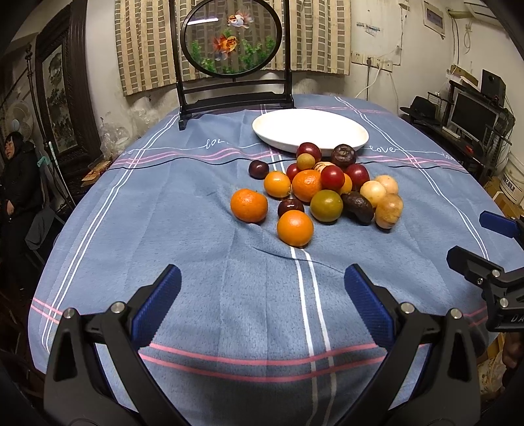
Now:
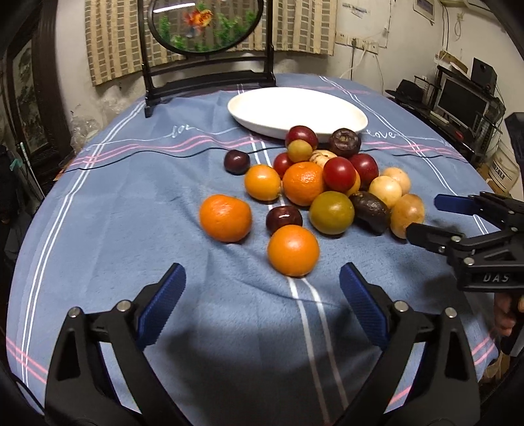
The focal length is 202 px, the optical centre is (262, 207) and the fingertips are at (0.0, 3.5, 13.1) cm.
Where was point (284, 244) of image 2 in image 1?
[288, 221]
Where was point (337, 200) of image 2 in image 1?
[329, 195]
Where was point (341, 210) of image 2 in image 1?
[331, 202]
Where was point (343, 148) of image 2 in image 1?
[341, 160]
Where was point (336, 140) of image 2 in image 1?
[336, 154]
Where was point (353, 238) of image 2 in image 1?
[343, 226]
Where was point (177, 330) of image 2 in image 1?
[207, 278]
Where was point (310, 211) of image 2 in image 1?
[310, 204]
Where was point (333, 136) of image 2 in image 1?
[334, 151]
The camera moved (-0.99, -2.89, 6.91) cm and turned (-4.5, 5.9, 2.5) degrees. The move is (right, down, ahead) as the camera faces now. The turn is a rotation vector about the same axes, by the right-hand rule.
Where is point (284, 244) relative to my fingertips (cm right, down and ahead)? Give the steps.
Match in image 1: (288, 221)
Lens distortion: small
Without the rotation = (288, 221) rotated by (4.5, -5.9, -2.5) degrees = (267, 204)
Disparity in y = 204 - 244 = -40 px
Pixels from centre = 204 - 207 = -3 px
Depth = (focal length · move down - pixels from centre · move ahead) / disparity = (202 · (-2.89) - (-3) · 6.91) / (-40) = (-583.78 - (-20.73)) / (-40) = -563.05 / (-40) = 14.1 cm
Right of the camera = (x - centre x) · depth / focal length = (284 - 262) · 14.1 / 202 = 1.5 cm
Down from the camera = (y - centre y) · depth / focal length = (244 - 207) · 14.1 / 202 = 2.6 cm
Offset = (right, down, depth) - fingertips = (1.5, 2.6, 14.1) - (0.0, 3.5, 13.1) = (1.5, -0.9, 1.0) cm
Between the fingers? maybe
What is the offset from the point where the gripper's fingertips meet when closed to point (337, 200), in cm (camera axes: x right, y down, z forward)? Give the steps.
Match in image 1: (329, 195)
Lens distortion: small
Without the rotation = (329, 195) rotated by (4.5, -5.9, -2.5) degrees = (306, 177)
Disparity in x = 306 - 337 = -31 px
Pixels from centre = 306 - 262 = 44 px
Depth = (focal length · move right - pixels from centre · move ahead) / disparity = (202 · (-0.99) - 44 · 6.91) / (-31) = (-199.98 - 304.04) / (-31) = -504.02 / (-31) = 16.3 cm
Right of the camera ≈ 6.4 cm
Down from the camera ≈ -0.7 cm
Offset = (right, down, depth) - fingertips = (6.4, -0.7, 16.3) - (0.0, 3.5, 13.1) = (6.4, -4.2, 3.2) cm
Between the fingers? no
